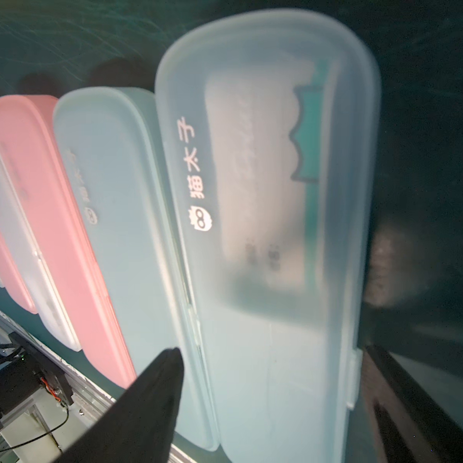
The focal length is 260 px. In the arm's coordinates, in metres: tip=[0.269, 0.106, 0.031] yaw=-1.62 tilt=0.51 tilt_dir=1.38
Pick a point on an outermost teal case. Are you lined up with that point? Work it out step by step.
Outermost teal case: at (274, 201)
Spot straight below the gripper: (288, 348)
Error right in the image ≈ -0.006 m
Error up in the image ≈ 0.057 m
Image right, in the arm's axes = (cos(yaw), sin(yaw)) = (cos(-1.62), sin(-1.62)) = (-0.049, -0.999)
Image up, in the arm's axes = (-sin(yaw), cos(yaw)) = (0.999, -0.049)
Move = error right * image right + error up * image up = -0.006 * (-0.049, -0.999) + 0.057 * (0.999, -0.049) = (0.057, 0.003) m
New position = tip + move = (0.269, 0.106) + (0.057, 0.003) = (0.326, 0.109) m
Length of the move = sqrt(0.057^2 + 0.003^2) = 0.057 m
Lined up (within 0.02 m)? 0.057 >= 0.02, so no
